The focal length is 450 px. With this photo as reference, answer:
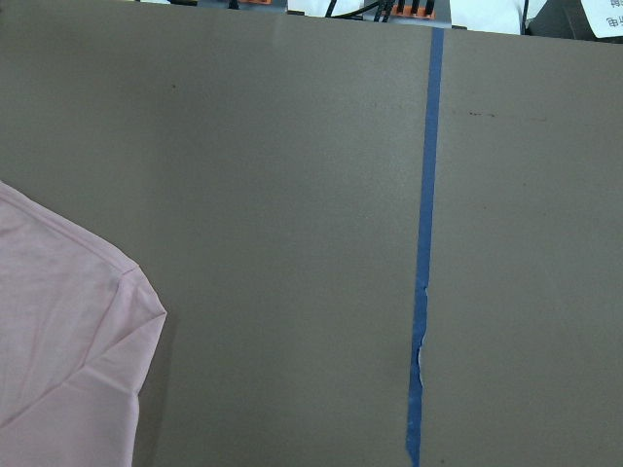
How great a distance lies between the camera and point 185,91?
1.233 ft

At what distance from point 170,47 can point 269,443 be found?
32.7 centimetres

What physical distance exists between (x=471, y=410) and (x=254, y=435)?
0.509 ft

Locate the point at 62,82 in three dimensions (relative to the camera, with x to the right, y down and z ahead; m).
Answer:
(-0.210, -0.126, 0.377)

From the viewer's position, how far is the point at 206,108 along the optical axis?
14.67 inches

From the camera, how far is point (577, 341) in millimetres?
333

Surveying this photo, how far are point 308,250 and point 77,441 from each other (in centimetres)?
21.1

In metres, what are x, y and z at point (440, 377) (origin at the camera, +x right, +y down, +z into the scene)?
(0.092, 0.106, 0.326)

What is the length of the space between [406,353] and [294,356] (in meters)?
0.082

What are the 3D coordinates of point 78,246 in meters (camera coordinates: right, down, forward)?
(-0.179, 0.011, 0.344)

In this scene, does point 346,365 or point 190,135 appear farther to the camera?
point 190,135

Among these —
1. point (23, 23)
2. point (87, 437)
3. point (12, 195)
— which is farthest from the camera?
point (23, 23)

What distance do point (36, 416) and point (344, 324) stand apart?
8.98 inches

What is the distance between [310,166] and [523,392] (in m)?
0.231

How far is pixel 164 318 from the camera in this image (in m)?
0.334

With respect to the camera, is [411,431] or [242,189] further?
[242,189]

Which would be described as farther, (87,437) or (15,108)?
(15,108)

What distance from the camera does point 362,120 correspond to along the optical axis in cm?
37.1

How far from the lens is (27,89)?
375 mm

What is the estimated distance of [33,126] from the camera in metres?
0.368

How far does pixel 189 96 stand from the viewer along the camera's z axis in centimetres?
37.5

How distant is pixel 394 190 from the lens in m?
0.358

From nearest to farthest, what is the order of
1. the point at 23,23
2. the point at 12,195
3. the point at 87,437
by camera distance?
the point at 87,437, the point at 12,195, the point at 23,23
